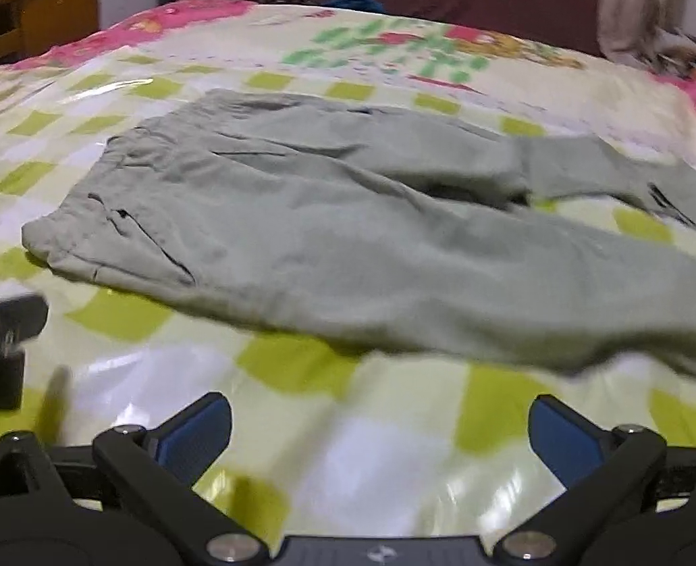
Question: How far is the spot at pixel (538,248) from me, looking through this camera? A rough figure will do.
Answer: Around 12 inches.

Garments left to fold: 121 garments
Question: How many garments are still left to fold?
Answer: There are 121 garments left to fold.

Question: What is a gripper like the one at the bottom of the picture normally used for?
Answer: It is normally used for grasping, holding and moving objects.

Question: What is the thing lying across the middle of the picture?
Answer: It is a pair of grey-green pants laid out flat.

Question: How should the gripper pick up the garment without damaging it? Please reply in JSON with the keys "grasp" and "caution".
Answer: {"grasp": "Pinch a fold of fabric near the waistband and lift slowly", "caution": "Avoid pulling hard or catching the checked sheet underneath"}

Question: Need depth of the grey-green pants at (318,218) from the camera. A rough figure will do.
Answer: About 12 inches.

